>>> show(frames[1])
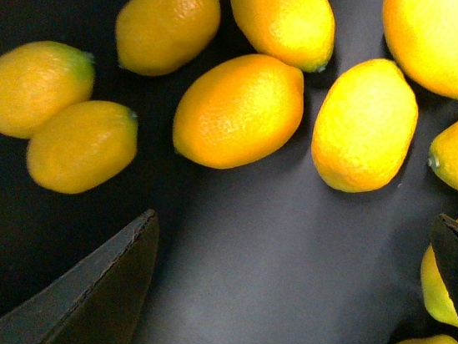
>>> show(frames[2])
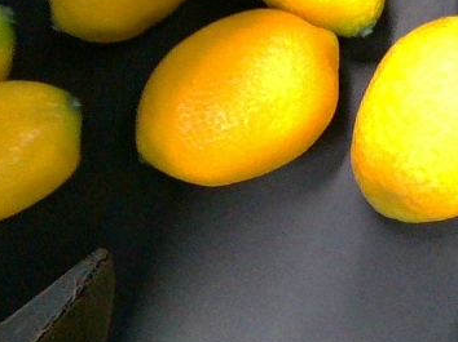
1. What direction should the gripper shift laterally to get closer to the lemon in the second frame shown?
right
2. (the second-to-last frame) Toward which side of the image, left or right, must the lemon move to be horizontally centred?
left
